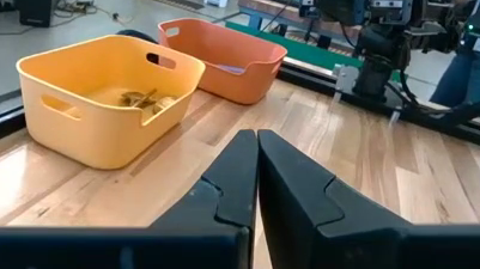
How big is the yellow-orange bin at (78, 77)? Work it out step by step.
Real size ≈ 20.0 cm
Edges: (25, 116), (194, 89)
Size in the image = √((194 - 25)² + (116 - 89)²) = 171 px
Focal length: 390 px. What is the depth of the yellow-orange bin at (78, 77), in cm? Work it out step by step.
Distance = focal length · real size / size in the image = 390 · 20.0 / 171 = 45.6 cm
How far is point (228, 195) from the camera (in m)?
0.067
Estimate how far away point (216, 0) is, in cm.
504.0
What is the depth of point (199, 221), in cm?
5.8
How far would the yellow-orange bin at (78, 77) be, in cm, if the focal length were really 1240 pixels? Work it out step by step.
Distance = focal length · real size / size in the image = 1240 · 20.0 / 171 = 145.0 cm
